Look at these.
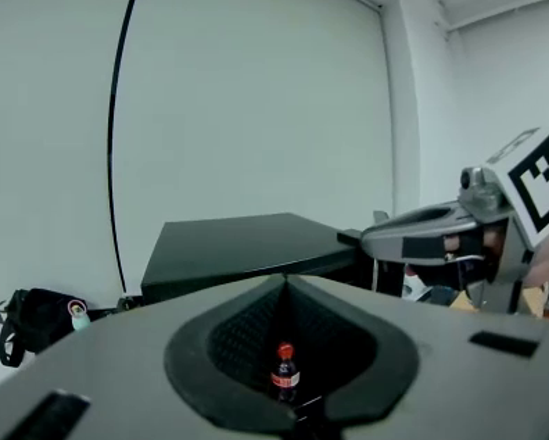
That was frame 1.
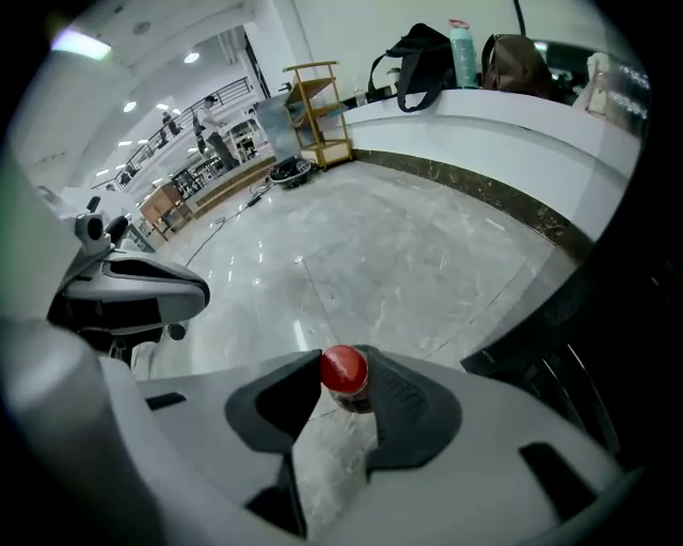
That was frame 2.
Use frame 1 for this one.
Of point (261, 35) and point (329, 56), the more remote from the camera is point (329, 56).
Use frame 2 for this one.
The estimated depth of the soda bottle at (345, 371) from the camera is ten centimetres.
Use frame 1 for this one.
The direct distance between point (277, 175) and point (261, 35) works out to seventy-seven centimetres.
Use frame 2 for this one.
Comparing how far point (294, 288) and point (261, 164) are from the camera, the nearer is point (294, 288).
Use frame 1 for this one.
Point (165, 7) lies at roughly sixty-one centimetres from the camera.
